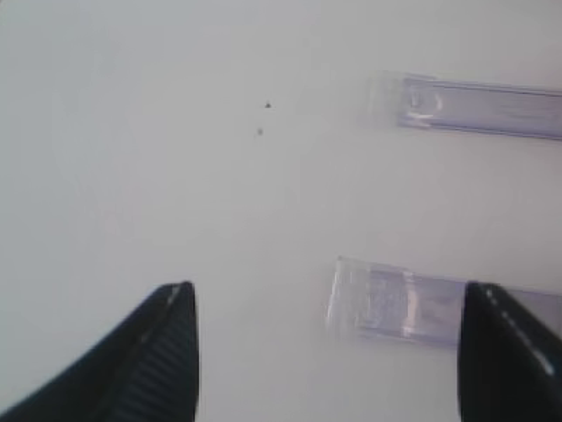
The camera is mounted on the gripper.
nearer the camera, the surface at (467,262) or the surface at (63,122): the surface at (467,262)
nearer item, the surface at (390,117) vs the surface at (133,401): the surface at (133,401)
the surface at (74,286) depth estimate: 36.1 centimeters
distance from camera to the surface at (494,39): 40.9 centimeters
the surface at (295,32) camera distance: 43.5 centimeters
